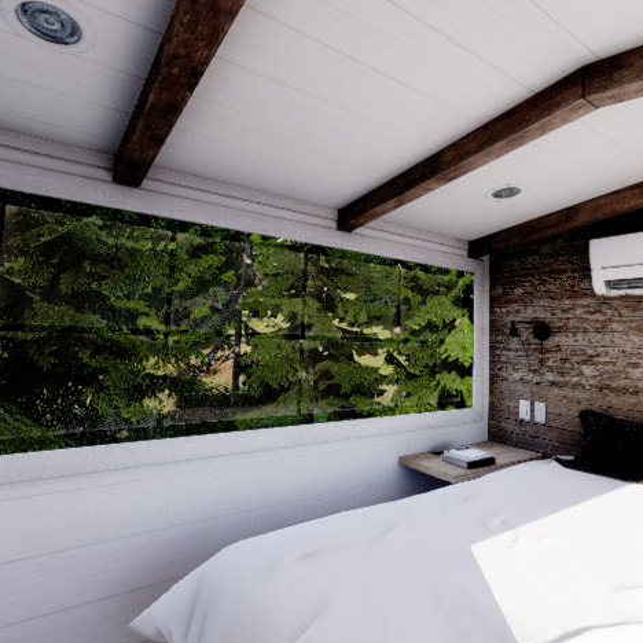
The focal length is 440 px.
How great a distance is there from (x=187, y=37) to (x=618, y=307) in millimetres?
2575

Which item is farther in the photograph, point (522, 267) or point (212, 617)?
point (522, 267)

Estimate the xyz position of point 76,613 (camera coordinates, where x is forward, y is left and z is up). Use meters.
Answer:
(1.83, 0.93, -1.11)

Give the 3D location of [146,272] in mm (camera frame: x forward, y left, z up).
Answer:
(7833, 3012, 882)

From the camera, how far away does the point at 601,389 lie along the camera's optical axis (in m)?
2.54

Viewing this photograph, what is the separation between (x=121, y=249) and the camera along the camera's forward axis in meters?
7.56

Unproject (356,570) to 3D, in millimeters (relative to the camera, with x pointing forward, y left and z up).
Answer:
(1293, -106, -705)

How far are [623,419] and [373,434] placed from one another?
1.43 m

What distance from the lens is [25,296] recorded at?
24.6ft

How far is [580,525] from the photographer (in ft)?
5.29

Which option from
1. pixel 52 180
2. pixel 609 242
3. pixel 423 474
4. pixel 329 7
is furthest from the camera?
pixel 423 474

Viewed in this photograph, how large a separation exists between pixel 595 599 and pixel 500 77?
5.13 ft

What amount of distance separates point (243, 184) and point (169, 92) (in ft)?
2.80

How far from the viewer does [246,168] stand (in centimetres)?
199

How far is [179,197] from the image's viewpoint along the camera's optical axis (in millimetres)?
2026

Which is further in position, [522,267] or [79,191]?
[522,267]

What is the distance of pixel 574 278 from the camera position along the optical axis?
269cm

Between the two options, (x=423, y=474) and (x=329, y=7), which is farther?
(x=423, y=474)

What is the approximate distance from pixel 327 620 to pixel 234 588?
1.12ft

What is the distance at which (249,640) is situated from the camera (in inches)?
44.5

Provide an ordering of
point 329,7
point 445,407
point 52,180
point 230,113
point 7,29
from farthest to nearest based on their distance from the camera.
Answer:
1. point 445,407
2. point 52,180
3. point 230,113
4. point 7,29
5. point 329,7

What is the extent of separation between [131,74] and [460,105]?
112cm

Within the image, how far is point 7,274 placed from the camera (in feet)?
120
